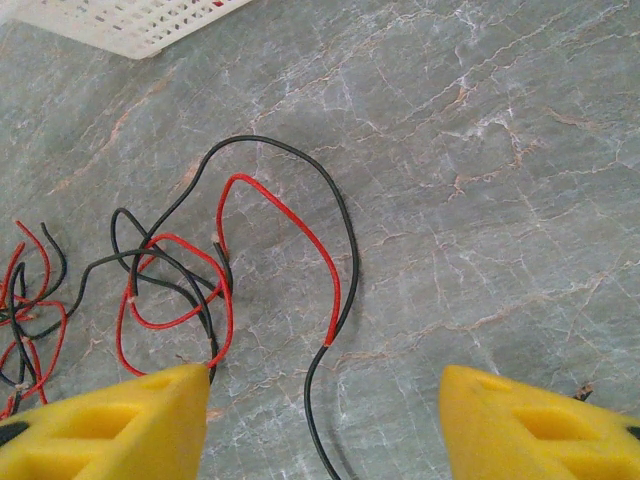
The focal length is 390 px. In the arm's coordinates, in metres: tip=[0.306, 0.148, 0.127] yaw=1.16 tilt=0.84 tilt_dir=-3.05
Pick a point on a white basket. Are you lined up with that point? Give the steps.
White basket: pixel (134, 29)
Where the gripper would land if lowered vertically: (433, 361)
Offset right in the picture ≈ -0.197 m
Offset up in the picture ≈ 0.238 m
Picture right, in the arm's axes = (cos(yaw), sin(yaw)) = (cos(1.16), sin(1.16)) = (0.399, 0.917)
Picture up, in the arm's axes = (-sin(yaw), cos(yaw)) = (-0.917, 0.399)
Move = offset right * picture right + offset up * picture up = -0.197 * (0.399, 0.917) + 0.238 * (-0.917, 0.399) = (-0.297, -0.086) m
Target = tip + move = (0.306, 0.148) + (-0.297, -0.086) = (0.009, 0.062) m
Distance to move = sqrt((-0.297)^2 + (-0.086)^2) = 0.309 m
Lined up (within 0.02 m)? 0.309 >= 0.02, so no
